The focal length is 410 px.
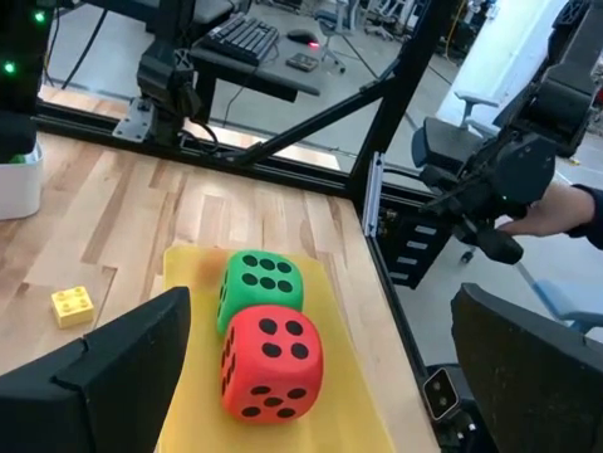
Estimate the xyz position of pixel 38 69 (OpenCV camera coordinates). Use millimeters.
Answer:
(-278, -166, 415)

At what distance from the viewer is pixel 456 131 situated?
7.957 feet

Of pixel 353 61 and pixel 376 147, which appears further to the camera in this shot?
pixel 353 61

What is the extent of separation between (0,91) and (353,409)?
0.49 m

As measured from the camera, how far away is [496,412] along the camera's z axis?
8.7cm

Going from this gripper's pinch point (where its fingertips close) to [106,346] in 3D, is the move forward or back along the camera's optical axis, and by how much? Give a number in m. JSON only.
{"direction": "back", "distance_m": 0.040}

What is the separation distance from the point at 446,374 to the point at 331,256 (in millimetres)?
248

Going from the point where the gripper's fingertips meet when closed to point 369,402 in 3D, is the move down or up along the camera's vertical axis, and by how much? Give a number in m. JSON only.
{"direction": "down", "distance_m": 0.146}

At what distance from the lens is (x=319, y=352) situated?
0.36m

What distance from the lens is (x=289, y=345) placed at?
0.36 metres

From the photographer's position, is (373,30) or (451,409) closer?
(451,409)

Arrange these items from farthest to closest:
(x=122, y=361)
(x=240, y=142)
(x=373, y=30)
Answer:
1. (x=373, y=30)
2. (x=240, y=142)
3. (x=122, y=361)

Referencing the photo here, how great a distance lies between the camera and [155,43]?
601 mm

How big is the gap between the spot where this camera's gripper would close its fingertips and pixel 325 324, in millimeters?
365

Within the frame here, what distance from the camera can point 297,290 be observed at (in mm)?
421

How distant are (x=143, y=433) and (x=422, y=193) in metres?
0.85

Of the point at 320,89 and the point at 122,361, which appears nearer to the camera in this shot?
the point at 122,361

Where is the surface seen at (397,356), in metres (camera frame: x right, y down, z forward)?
(0.118, 0.161, 0.507)

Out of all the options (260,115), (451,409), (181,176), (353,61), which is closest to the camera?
(451,409)

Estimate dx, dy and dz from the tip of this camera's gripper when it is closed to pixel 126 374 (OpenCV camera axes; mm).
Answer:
(-36, 6, -39)

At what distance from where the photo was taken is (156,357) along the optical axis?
0.272 ft

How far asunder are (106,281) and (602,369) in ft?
1.56

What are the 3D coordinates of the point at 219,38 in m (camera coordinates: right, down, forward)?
(-0.218, -0.495, 1.064)

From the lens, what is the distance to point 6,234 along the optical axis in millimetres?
458

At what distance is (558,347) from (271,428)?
361mm

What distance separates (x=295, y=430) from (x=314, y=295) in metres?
0.15

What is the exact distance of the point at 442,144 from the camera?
2181mm
